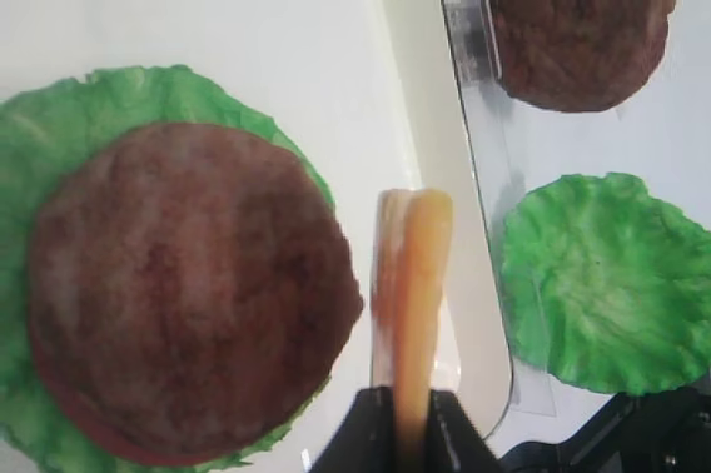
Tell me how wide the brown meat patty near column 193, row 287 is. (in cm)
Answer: 8.6 cm
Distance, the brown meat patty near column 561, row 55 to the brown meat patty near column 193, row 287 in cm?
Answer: 19.6 cm
